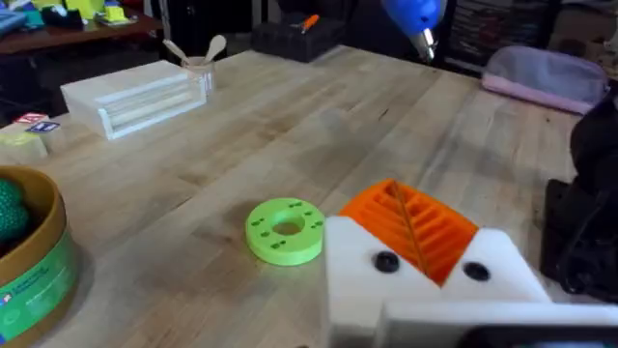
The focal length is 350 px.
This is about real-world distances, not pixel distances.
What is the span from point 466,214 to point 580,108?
0.486 metres

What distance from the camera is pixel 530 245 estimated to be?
0.417 meters

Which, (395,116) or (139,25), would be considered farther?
(139,25)

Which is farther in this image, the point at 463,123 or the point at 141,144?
the point at 463,123

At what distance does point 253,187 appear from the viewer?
0.468m

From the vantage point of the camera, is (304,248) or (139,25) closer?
(304,248)

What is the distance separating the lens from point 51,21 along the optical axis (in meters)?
1.323

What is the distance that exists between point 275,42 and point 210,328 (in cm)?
73.7

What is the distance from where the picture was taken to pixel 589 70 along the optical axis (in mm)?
743

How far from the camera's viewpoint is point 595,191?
35.0cm

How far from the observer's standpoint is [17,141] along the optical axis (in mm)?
461

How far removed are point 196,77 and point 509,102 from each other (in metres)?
0.652

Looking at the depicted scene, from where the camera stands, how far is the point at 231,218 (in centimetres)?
41.6

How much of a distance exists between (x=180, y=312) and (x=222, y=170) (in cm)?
22.0

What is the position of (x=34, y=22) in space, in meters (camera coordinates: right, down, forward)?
(-1.017, -0.578, 1.314)

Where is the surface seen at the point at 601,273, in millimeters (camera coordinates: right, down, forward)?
(292, 94, 348)

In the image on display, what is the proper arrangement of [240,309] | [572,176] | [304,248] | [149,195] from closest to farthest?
[240,309]
[304,248]
[149,195]
[572,176]

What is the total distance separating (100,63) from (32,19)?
82.1 cm

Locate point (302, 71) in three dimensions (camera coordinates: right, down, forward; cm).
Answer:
(-0.8, -25.1, 82.8)

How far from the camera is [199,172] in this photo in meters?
0.486

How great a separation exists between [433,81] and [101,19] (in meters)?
1.334

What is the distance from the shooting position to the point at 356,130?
2.006 ft

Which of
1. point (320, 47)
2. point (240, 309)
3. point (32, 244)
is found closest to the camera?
point (32, 244)
